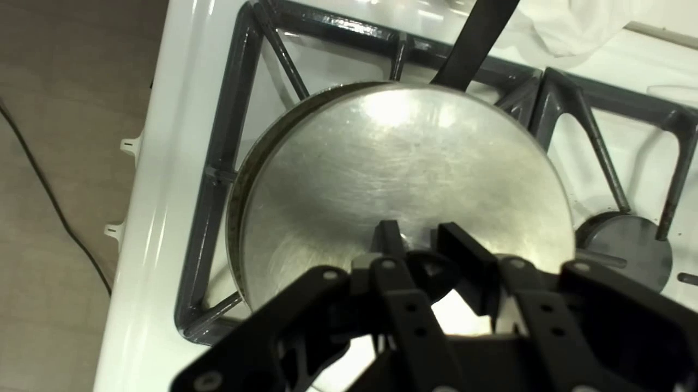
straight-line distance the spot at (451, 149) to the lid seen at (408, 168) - 2.0 cm
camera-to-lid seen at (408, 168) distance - 16.9 cm
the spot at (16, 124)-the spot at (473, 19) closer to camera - the spot at (473, 19)
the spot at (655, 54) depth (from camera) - 30.8 cm
